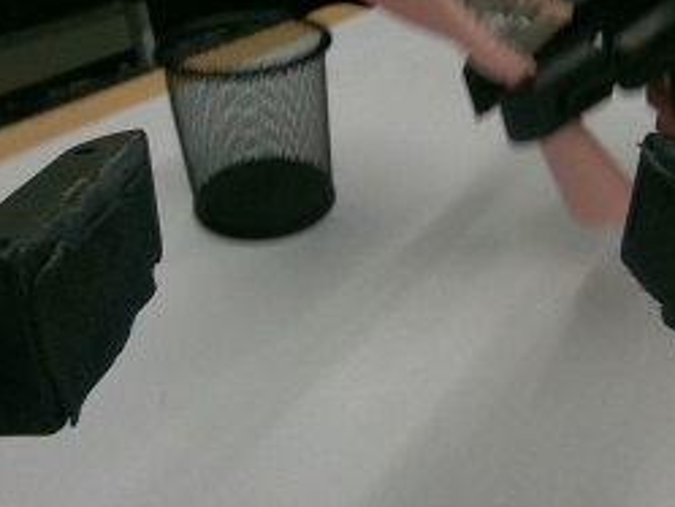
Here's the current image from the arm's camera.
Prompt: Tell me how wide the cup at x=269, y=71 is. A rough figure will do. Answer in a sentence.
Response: My estimate is 7 cm.

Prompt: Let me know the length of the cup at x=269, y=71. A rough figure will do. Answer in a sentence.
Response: My estimate is 12 cm.

